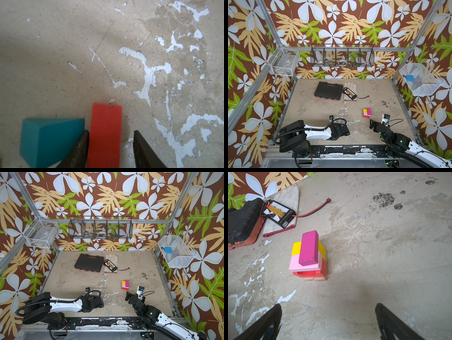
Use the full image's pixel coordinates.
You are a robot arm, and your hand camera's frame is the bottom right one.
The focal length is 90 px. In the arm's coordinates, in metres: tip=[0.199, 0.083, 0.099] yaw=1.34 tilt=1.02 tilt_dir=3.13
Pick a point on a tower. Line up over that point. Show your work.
Tower: at (310, 254)
Spot straight below the gripper: (344, 310)
Offset right in the picture ≈ -0.034 m
Offset up in the picture ≈ 0.074 m
Picture right, in the arm's axes = (cos(yaw), sin(yaw)) = (cos(1.34), sin(1.34)) = (0.229, 0.973)
Picture up, in the arm's axes = (-sin(yaw), cos(yaw)) = (-0.973, 0.229)
Move = offset right × picture right + offset up × picture up = -0.034 × (0.229, 0.973) + 0.074 × (-0.973, 0.229) = (-0.080, -0.016) m
Goal = tip + move = (0.199, 0.083) + (-0.080, -0.016) = (0.119, 0.067) m
Length of the move = √((-0.080)² + (-0.016)²) = 0.082 m
Lined up before the move (within 0.02 m)? 0.082 ≥ 0.02, so no
